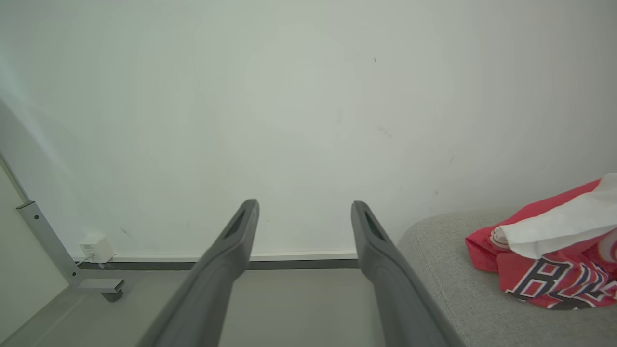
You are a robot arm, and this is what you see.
How far back from the lens is pixel 498,148, in mm? No need to be exact. Spell it out. five hundred forty millimetres
Which is farther away in this picture, pixel 350,143 or pixel 517,232? pixel 350,143
what is the distance from camera to pixel 124,99 minus the distance to pixel 467,316
Report lengths in mm. No need to be exact. Spell it out. three hundred seventy-two millimetres
please estimate depth for pixel 224,80
Report lengths in mm. No need to be exact. Spell it out. five hundred fifty-eight millimetres
